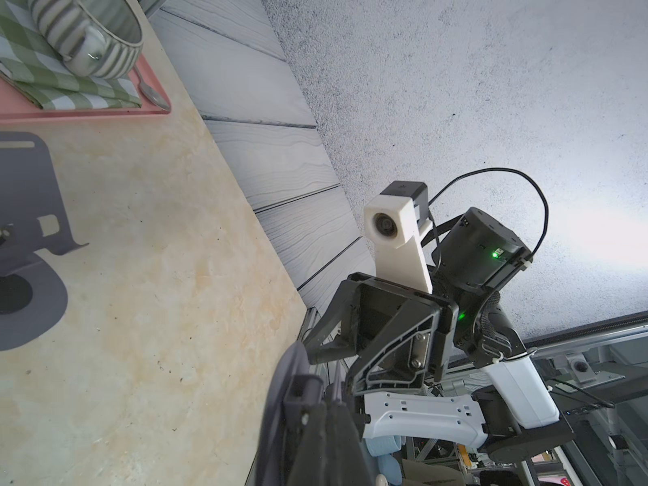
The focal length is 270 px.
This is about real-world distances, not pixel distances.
How far apart, point to point, are the spot at pixel [180, 264] and the spot at pixel [371, 290]? Answer: roughly 30.9 centimetres
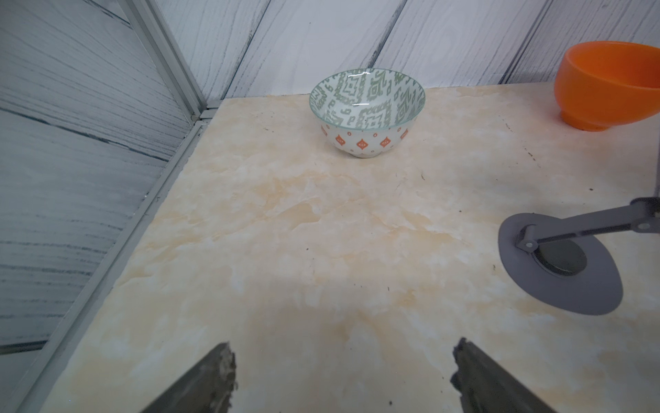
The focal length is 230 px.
How far apart, point to point, are the spot at pixel [274, 114] and the spot at pixel [160, 166]? Answer: roughly 17.4 centimetres
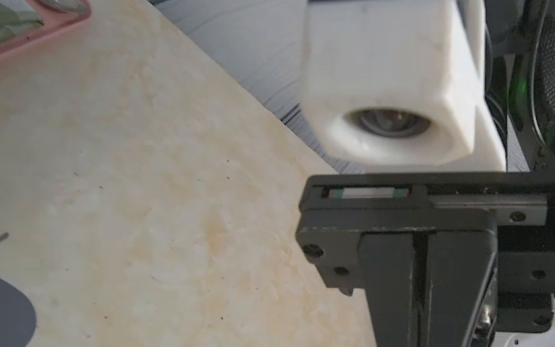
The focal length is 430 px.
How far apart, point to point, are the spot at pixel [388, 274] and the spot at pixel [461, 59]? Answer: roughly 7.5 centimetres
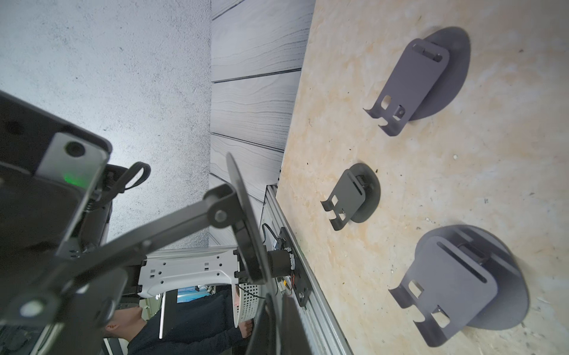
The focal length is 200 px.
How far apart, point to point, are the spot at pixel [284, 216] and the spot at pixel [111, 70]? Answer: roughly 53.1 centimetres
